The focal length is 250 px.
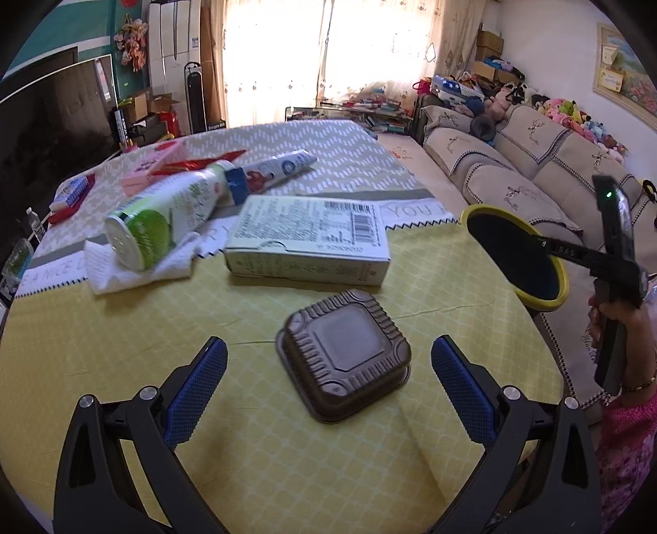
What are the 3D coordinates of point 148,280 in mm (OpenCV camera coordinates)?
(-136, 7, 159)

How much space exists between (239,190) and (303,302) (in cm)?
14.0

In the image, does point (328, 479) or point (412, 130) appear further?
point (412, 130)

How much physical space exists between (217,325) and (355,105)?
2.667 meters

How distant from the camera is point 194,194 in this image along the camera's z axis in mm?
181

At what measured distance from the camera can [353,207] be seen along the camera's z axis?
200 millimetres

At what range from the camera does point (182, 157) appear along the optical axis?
0.296 m

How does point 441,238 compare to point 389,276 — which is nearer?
point 389,276

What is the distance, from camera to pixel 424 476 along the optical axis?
0.100 meters

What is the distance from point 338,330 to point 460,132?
80.95 inches

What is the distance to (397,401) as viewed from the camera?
134 mm

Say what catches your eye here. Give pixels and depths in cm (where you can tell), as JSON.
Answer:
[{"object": "flat printed box", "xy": [308, 238], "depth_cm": 17.3}, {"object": "green bottle", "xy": [164, 218], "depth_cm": 15.4}, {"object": "upturned brown plastic tray", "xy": [343, 353], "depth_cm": 11.7}, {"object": "television", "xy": [53, 123]}, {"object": "toothpaste tube", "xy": [279, 169], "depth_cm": 26.7}, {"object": "pink box", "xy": [152, 164], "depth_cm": 24.5}]

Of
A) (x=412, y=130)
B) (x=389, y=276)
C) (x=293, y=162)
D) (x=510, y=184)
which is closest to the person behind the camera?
(x=389, y=276)

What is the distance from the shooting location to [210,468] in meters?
0.096

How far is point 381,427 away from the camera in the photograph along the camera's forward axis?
123 millimetres

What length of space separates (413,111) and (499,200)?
1.743 m

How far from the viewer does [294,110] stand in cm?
219.4

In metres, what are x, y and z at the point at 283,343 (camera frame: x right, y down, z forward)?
(-0.023, 0.039, 0.132)
